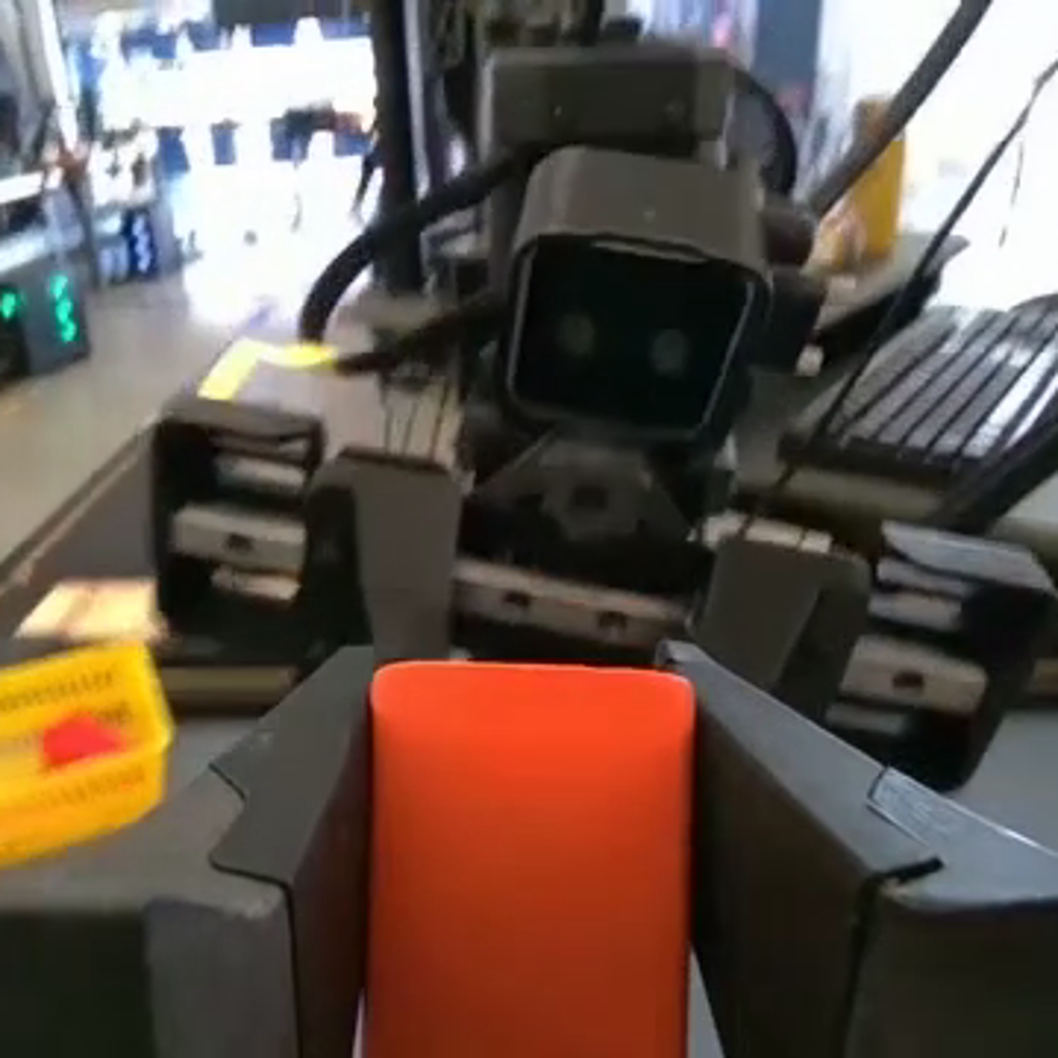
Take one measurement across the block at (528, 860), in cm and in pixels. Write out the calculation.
Real span ≈ 2.8 cm
Endpoints: (372, 859), (690, 862)
Apparent span = √((690 - 372)² + (862 - 859)²) = 318 px
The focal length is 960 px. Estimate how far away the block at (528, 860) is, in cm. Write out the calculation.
Distance = focal length × real span / apparent span = 960 × 2.8 / 318 = 8.5 cm
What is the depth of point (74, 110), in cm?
490.8
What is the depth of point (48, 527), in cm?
298.7
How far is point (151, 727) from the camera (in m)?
0.524
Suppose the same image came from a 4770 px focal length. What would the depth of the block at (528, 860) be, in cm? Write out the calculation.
Distance = focal length × real span / apparent span = 4770 × 2.8 / 318 = 42.0 cm
